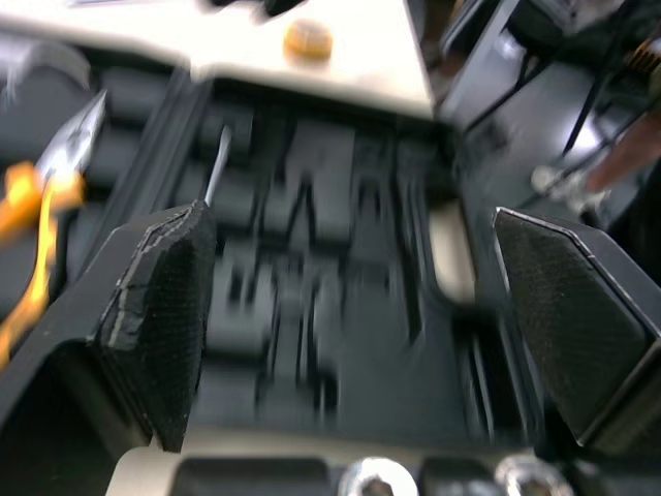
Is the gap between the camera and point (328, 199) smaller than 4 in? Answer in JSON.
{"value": false}
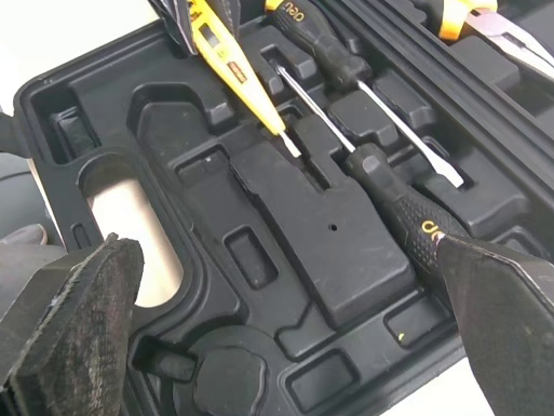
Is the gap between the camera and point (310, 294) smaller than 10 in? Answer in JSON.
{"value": true}
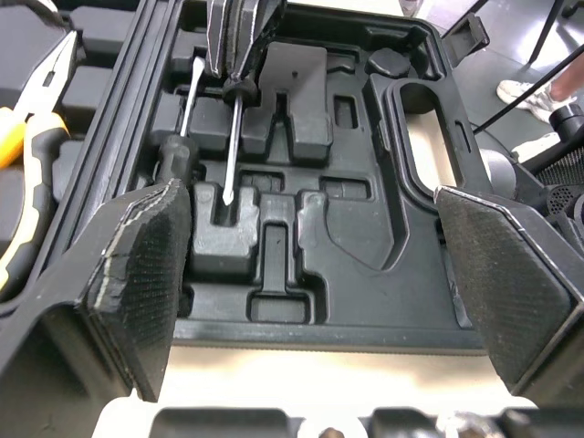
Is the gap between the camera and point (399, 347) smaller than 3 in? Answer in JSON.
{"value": false}
